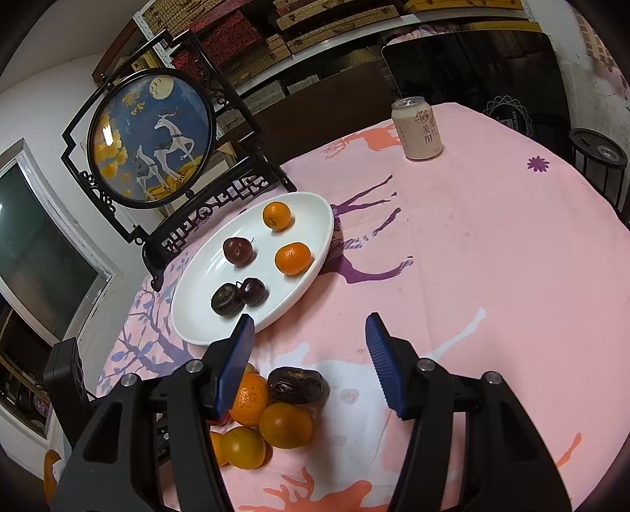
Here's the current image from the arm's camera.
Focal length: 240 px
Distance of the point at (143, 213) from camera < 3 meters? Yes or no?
yes

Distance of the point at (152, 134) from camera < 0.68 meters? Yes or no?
yes

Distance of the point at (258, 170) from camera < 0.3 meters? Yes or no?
no

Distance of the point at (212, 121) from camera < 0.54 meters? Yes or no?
yes

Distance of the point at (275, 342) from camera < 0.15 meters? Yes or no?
no

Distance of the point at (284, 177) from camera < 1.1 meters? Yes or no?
yes

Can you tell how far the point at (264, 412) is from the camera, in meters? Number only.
0.144

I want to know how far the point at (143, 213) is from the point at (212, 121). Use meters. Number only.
1.224

